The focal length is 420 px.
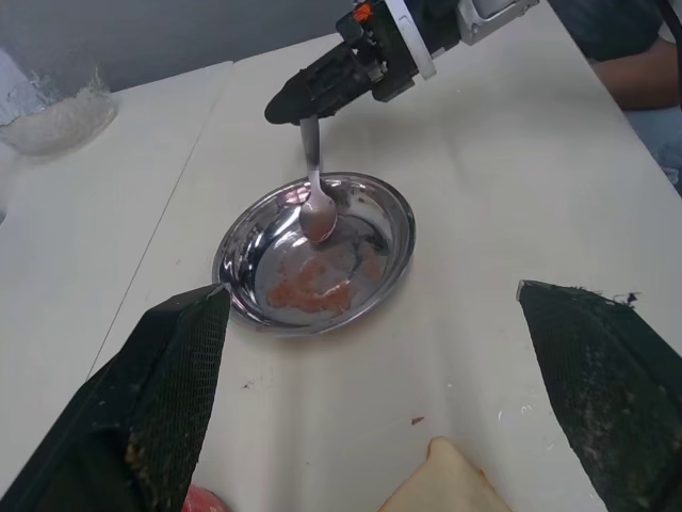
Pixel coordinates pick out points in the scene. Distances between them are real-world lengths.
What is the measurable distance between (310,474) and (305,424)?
2.6 centimetres

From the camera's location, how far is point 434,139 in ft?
1.171

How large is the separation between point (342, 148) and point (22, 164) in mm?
515

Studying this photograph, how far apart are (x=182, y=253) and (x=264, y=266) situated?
0.309 ft

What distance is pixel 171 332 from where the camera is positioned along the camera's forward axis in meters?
0.070

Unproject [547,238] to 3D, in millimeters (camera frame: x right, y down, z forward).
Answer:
(130, -14, 264)

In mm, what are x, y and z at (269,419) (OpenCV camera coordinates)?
(-41, 92, 241)

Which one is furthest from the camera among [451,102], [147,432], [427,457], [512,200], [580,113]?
[451,102]

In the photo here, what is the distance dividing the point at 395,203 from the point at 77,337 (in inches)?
10.63

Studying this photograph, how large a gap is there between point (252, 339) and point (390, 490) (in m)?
0.128

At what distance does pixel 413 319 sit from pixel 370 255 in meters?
0.057

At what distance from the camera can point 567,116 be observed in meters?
0.332

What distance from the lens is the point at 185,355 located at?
0.073 meters

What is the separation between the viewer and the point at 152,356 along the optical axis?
2.55 inches

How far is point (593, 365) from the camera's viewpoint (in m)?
0.072

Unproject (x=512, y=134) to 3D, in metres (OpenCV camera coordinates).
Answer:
(0.137, -0.100, 0.334)

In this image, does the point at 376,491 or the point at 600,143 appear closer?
the point at 376,491

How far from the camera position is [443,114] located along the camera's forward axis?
37.7cm

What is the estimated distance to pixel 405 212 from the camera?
27.6 cm

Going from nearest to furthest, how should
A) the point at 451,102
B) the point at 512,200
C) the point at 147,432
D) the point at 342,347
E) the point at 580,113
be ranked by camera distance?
1. the point at 147,432
2. the point at 342,347
3. the point at 512,200
4. the point at 580,113
5. the point at 451,102

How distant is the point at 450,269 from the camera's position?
0.269m

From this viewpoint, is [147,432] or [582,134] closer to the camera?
[147,432]

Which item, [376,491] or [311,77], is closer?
[376,491]
